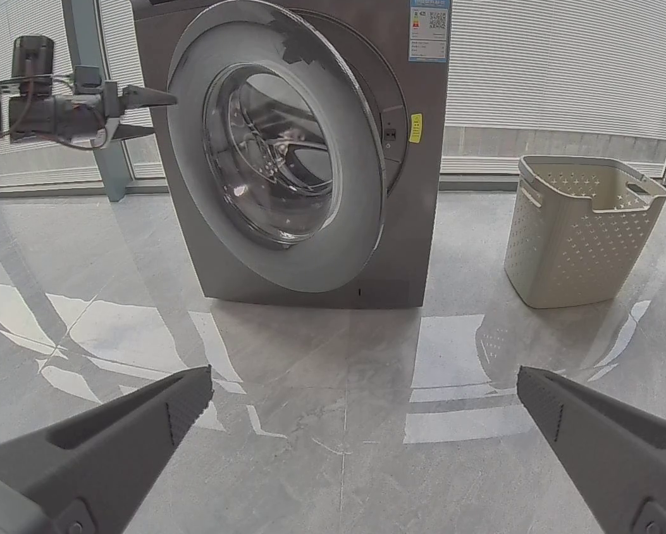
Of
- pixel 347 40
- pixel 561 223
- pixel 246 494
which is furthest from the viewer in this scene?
pixel 561 223

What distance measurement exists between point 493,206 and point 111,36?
1.848 meters

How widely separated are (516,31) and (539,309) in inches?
40.50

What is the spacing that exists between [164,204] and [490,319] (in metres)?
1.384

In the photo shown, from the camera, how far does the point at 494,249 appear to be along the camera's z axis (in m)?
1.020

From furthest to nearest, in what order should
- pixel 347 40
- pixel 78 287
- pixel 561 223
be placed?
1. pixel 78 287
2. pixel 561 223
3. pixel 347 40

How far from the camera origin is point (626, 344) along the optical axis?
2.150ft

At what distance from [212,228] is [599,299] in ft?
3.407

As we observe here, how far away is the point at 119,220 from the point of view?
1303mm

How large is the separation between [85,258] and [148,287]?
15.60 inches

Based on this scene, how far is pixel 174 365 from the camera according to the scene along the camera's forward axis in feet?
2.441

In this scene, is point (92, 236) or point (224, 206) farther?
point (92, 236)

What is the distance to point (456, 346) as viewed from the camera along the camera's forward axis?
2.445ft

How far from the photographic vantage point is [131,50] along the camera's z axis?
1121 millimetres

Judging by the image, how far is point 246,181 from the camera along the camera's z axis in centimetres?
65.7

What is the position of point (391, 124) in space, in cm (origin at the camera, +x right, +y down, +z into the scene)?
(10.5, -25.4, 54.6)

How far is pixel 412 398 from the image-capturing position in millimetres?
658

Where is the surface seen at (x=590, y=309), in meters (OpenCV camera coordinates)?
(0.710, 0.147, 0.767)

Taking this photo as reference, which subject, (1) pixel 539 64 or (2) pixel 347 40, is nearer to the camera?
(2) pixel 347 40

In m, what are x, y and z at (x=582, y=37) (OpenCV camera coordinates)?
(1.016, -0.893, 0.893)

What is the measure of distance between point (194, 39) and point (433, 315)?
0.798 meters

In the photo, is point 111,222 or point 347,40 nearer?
point 347,40

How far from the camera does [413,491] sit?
51.5cm
